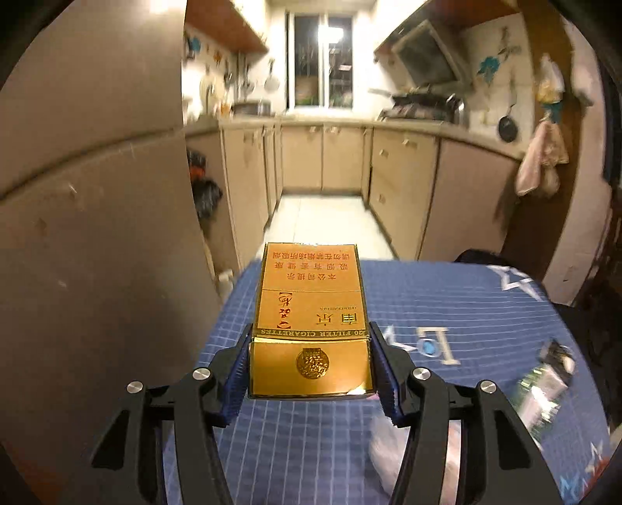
In this picture, how far from the camera is pixel (381, 388) (mm)? Just the number.

85

closest to cam between pixel (399, 100) and pixel (279, 182)?

pixel (399, 100)

So how far away from us is pixel (446, 79) in this picture (mm)? Just the number.

1092

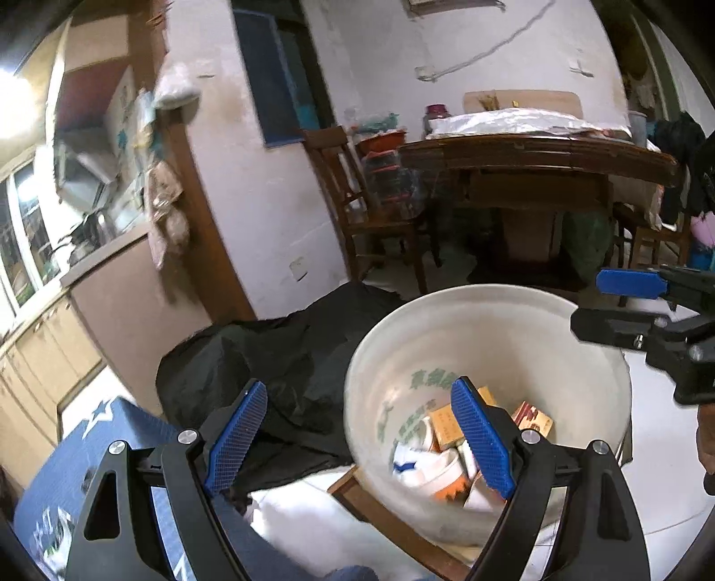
In this picture, how far from the camera is pixel (171, 111) (mm)? Just the number.

580

closest to cam between pixel (154, 359) and pixel (382, 165)?

pixel (154, 359)

So how far away from us is pixel (384, 455) in this picture (mm)? Just the number.

281

